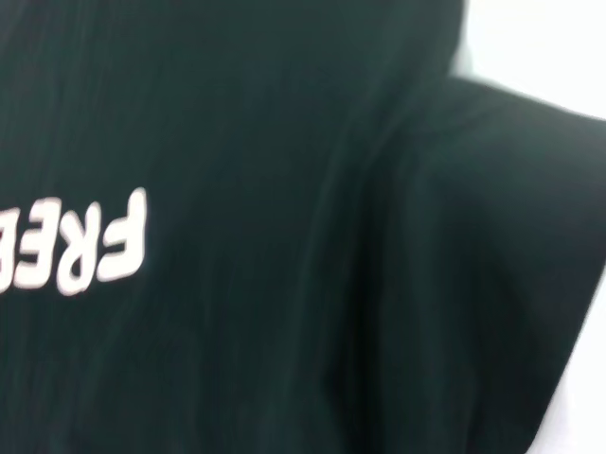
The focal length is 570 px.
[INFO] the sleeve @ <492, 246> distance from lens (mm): 215
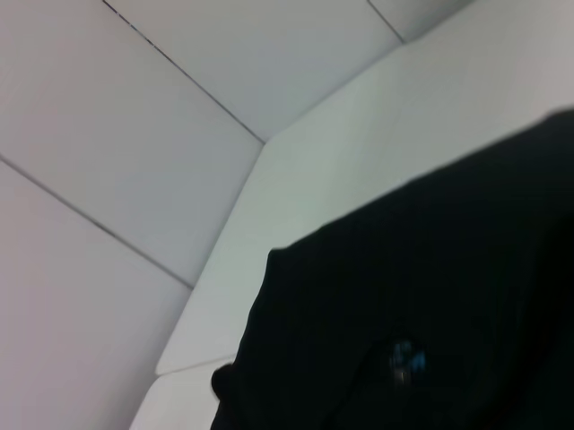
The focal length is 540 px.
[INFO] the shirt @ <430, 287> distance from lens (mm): 487
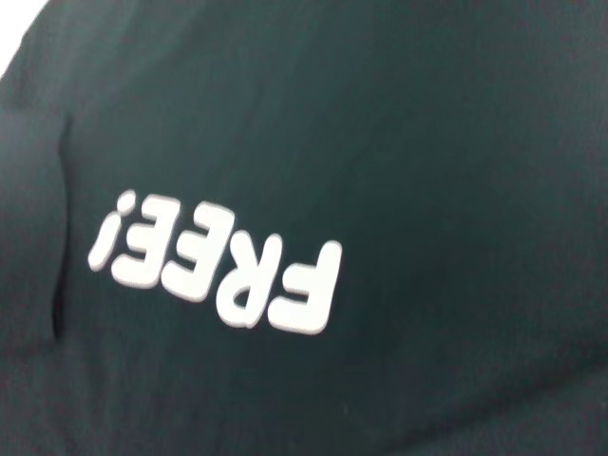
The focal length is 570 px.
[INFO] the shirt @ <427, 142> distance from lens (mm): 301
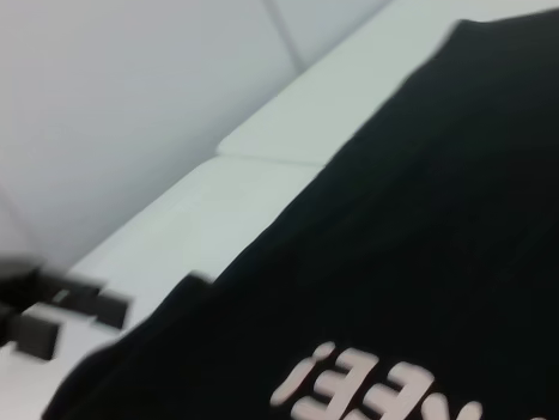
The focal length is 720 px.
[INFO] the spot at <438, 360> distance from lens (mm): 405
